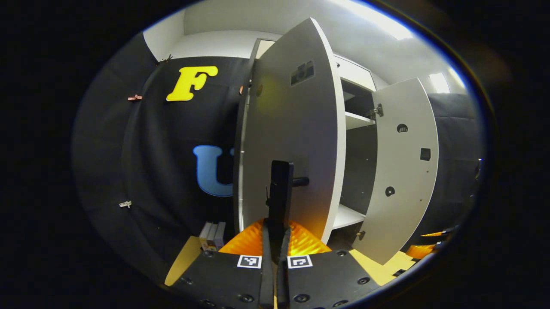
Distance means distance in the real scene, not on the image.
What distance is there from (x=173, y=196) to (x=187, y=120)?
434mm

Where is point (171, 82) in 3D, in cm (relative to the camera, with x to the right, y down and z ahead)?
(-58.8, -48.4, 50.5)

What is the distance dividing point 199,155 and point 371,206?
31.02 inches

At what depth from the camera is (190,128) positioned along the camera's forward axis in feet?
1.841

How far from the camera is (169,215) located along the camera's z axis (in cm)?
50.9

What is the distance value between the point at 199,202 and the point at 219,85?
69.0 centimetres

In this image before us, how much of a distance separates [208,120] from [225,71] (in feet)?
1.159

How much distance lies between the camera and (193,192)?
1.846ft

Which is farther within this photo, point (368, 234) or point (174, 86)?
point (174, 86)

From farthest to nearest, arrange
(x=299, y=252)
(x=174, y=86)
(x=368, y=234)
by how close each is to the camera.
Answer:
(x=174, y=86) > (x=368, y=234) > (x=299, y=252)

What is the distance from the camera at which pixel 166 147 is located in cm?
52.1

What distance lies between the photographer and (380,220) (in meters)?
0.346

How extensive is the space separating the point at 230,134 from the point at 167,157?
1.143 ft

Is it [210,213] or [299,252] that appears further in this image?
[210,213]

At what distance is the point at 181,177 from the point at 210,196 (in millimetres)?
181

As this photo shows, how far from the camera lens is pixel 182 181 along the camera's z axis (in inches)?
21.60

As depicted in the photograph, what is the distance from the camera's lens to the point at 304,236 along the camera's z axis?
0.334ft

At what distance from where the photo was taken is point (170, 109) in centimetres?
52.1

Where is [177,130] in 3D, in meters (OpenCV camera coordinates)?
(-0.473, -0.143, 0.539)

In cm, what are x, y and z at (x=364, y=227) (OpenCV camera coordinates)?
(38.4, 34.4, 41.6)

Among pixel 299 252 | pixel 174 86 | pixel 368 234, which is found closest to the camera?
pixel 299 252

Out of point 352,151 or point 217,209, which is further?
point 217,209

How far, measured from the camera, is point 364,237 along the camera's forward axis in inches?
15.66
